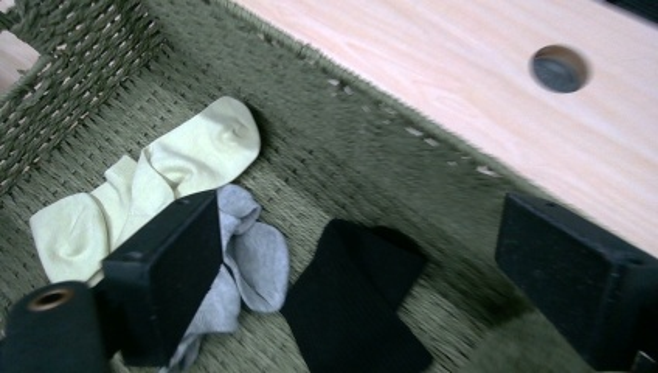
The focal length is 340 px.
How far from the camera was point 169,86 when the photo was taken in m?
0.312

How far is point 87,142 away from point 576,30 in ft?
1.489

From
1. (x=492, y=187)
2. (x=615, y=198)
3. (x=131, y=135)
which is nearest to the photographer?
(x=492, y=187)

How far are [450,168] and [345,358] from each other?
0.141m

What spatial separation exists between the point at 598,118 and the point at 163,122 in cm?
37.4

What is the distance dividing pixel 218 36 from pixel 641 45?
0.358 meters

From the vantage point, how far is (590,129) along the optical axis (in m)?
0.278

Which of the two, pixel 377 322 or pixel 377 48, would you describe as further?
pixel 377 48

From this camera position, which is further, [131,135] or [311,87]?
[131,135]

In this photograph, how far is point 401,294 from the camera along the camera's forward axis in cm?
22.5

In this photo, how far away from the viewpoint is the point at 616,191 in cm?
26.2

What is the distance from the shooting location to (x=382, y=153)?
8.45 inches

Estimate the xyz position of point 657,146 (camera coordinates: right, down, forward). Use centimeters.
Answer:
(26.4, -3.1, 27.0)

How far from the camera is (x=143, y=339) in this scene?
0.211 ft

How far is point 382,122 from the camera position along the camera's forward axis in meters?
0.181

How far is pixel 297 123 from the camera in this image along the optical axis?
27.5 cm

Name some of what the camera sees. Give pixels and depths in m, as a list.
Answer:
- pale cream-yellow sock (166, 182): 0.264 m
- crumpled grey sock (250, 269): 0.251 m
- flat black sock (357, 299): 0.219 m

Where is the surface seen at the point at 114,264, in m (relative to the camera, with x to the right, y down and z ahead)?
(-0.038, 0.014, 0.060)
